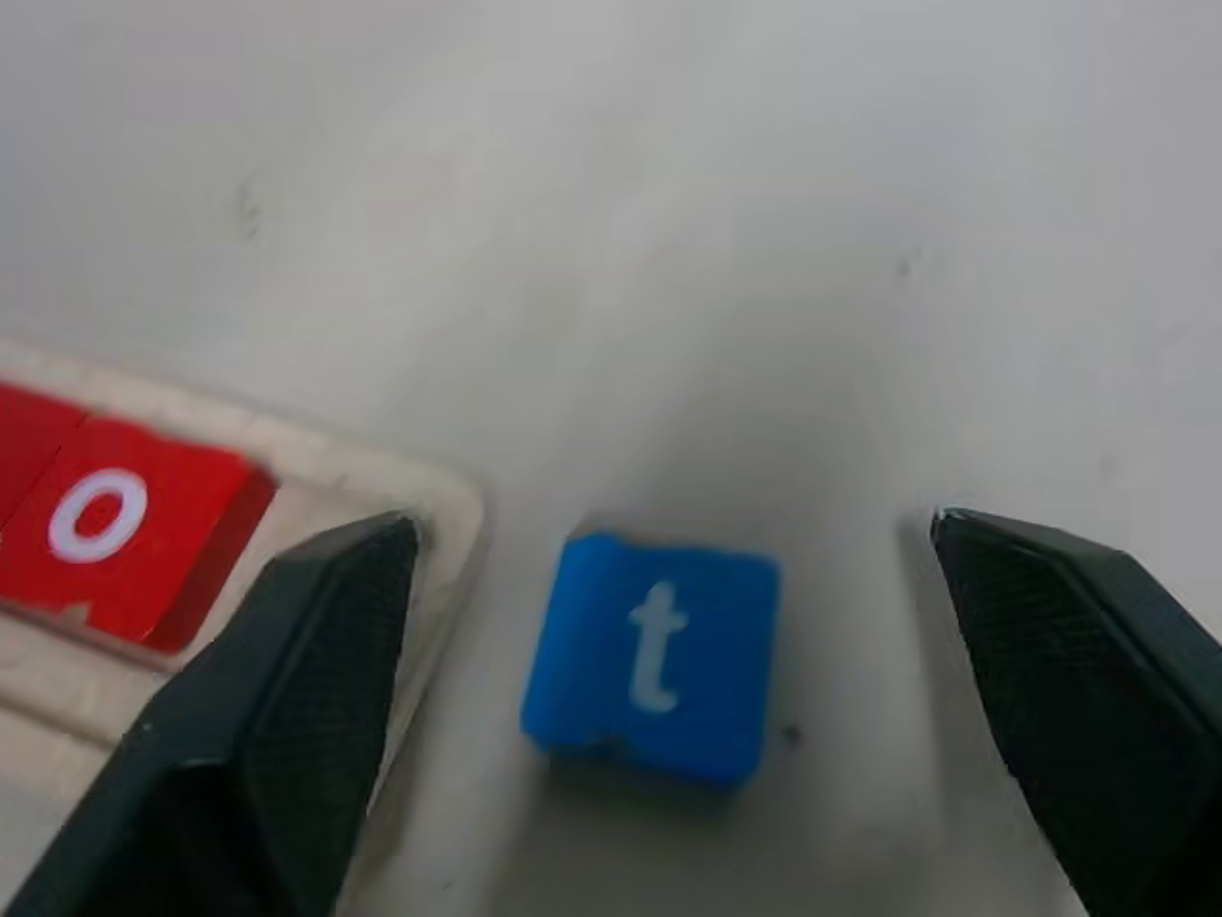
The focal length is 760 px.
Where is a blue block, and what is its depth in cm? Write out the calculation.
Pixel: (652, 673)
Endpoints: (540, 637), (768, 675)
Size in pixels = sqrt((768 - 540)**2 + (675 - 637)**2) = 231 px
Real size ~ 3.1 cm
Depth = focal length * real size / size in pixels = 760 * 3.1 / 231 = 10.2 cm
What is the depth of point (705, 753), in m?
0.09
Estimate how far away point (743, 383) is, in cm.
13.2
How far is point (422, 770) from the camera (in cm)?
10.1
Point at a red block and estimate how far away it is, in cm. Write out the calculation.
Pixel: (134, 530)
Endpoints: (99, 629), (162, 438)
Size in pixels = sqrt((162 - 99)**2 + (629 - 438)**2) = 201 px
Real size ~ 3.0 cm
Depth = focal length * real size / size in pixels = 760 * 3.0 / 201 = 11.3 cm
